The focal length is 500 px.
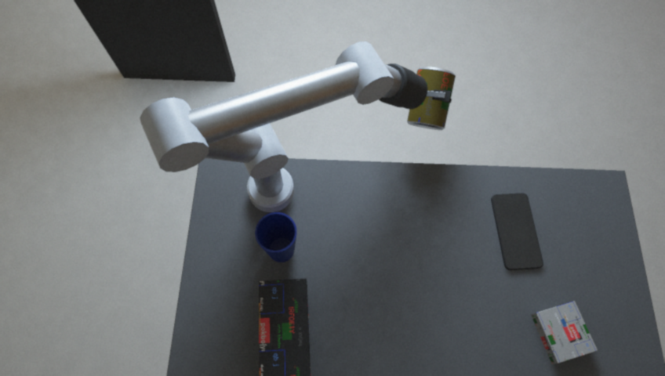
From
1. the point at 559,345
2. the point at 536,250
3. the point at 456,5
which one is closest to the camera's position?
the point at 559,345

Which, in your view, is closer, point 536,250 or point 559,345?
point 559,345

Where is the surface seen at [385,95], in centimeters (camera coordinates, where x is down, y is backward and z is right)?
(-15.5, -83.4, 8.9)

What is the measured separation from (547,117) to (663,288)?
2.522ft

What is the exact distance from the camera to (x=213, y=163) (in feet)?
3.283

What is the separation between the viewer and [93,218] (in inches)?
73.28

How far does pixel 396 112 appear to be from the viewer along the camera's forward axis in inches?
80.82

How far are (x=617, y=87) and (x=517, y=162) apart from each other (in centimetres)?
59.6

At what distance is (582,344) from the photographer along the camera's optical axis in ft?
2.793

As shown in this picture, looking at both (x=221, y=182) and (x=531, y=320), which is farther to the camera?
(x=221, y=182)

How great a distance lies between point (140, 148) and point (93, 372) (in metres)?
0.839

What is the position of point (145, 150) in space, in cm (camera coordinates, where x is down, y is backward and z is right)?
(-15.1, -197.3, -74.5)

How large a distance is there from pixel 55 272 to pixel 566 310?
5.517 ft

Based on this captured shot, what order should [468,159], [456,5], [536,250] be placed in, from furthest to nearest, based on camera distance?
[456,5], [468,159], [536,250]

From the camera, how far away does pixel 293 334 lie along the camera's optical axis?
2.752ft

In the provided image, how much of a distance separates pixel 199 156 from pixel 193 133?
0.039 metres

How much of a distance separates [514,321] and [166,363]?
1.234 metres

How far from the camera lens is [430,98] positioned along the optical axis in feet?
3.035

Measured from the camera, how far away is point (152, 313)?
5.686ft

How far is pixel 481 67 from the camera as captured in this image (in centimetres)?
214.3

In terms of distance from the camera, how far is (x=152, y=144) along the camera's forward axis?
63.4 cm

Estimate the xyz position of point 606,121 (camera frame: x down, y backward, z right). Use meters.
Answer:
(-0.274, -2.049, 1.134)
